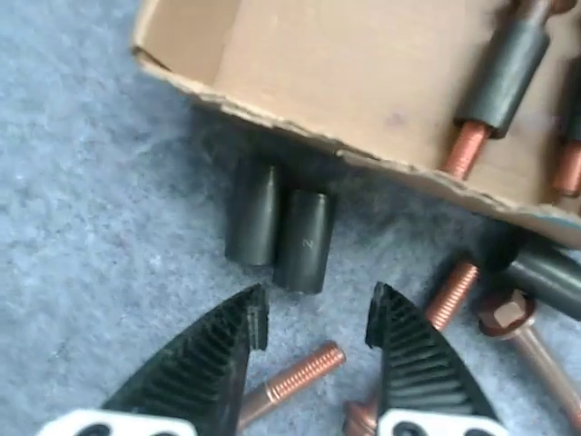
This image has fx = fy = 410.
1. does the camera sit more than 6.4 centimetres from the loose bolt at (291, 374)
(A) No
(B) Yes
B
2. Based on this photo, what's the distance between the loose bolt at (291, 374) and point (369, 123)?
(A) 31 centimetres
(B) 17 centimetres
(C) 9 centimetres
C
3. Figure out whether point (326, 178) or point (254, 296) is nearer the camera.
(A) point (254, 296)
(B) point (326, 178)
A
